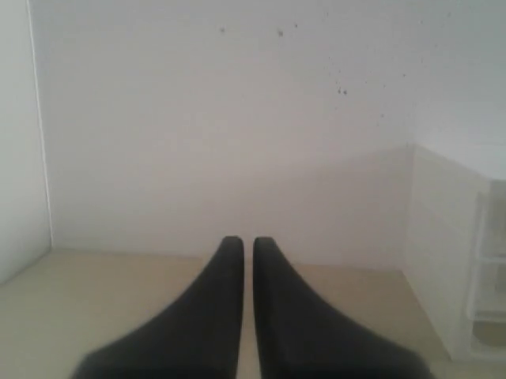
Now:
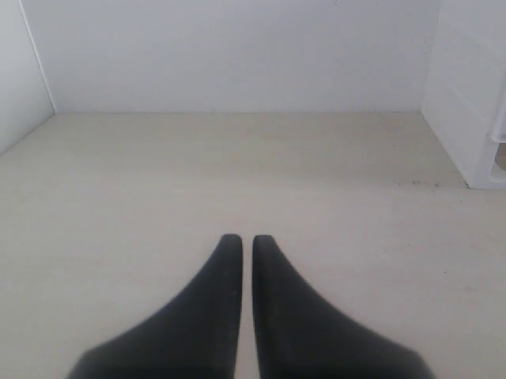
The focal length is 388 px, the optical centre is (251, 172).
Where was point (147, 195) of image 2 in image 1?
hidden
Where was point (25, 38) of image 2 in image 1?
[40, 180]
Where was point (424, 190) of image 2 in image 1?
hidden
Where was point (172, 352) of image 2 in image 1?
on the gripper
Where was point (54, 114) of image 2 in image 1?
[51, 249]
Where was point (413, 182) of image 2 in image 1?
hidden
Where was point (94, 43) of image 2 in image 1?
[103, 189]
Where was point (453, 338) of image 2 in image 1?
out of view
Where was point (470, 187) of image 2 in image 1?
[451, 361]
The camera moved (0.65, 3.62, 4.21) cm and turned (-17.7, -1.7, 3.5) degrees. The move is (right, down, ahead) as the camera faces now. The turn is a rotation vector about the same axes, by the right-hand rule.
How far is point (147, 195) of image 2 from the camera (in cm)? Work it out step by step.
In image 1: hidden, so can't triangulate
Estimated depth ≈ 42.6 cm
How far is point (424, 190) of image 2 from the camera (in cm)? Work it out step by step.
In image 1: hidden, so can't triangulate
Estimated depth ≈ 40.4 cm
